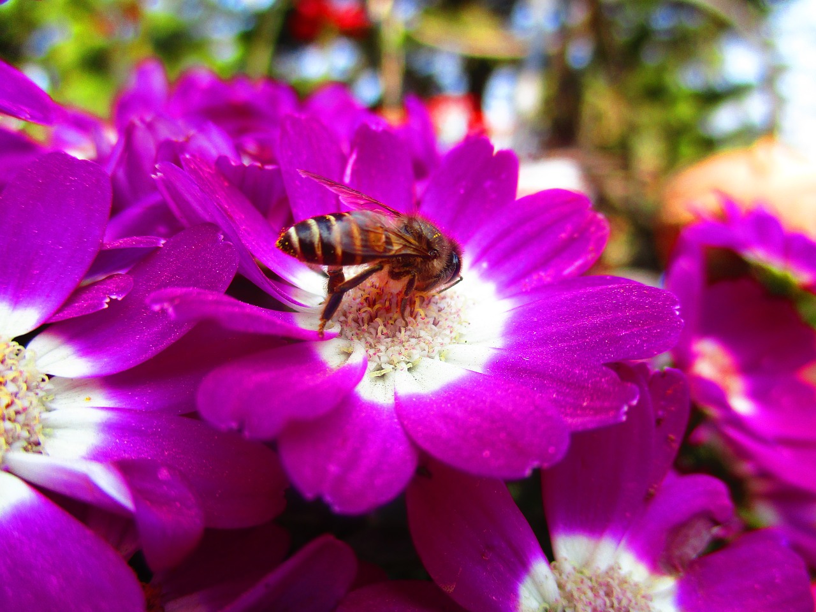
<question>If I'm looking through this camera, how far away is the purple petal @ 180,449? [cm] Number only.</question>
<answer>6.0</answer>
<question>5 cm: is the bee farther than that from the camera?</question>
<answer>yes</answer>
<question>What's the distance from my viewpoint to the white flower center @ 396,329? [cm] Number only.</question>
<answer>7.5</answer>
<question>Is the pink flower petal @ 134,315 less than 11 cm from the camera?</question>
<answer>yes</answer>
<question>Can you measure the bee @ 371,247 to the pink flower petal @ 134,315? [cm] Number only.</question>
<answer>1.7</answer>
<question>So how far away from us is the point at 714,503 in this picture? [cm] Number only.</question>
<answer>7.1</answer>
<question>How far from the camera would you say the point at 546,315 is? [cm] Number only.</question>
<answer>7.3</answer>
